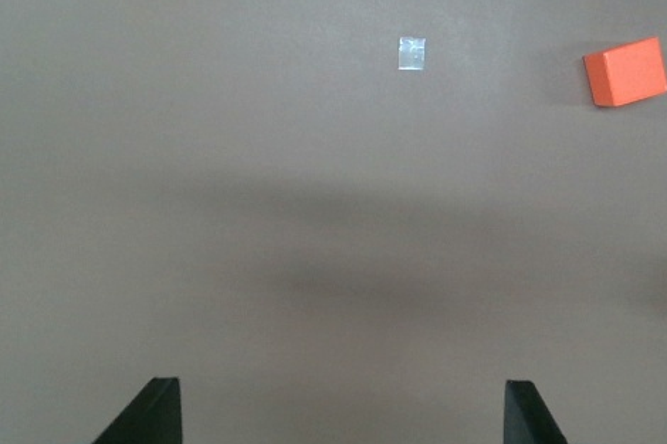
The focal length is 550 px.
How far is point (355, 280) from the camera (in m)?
0.555
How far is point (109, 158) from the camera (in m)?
0.537
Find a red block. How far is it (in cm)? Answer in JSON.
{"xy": [625, 73], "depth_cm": 47.6}
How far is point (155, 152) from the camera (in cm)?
53.6
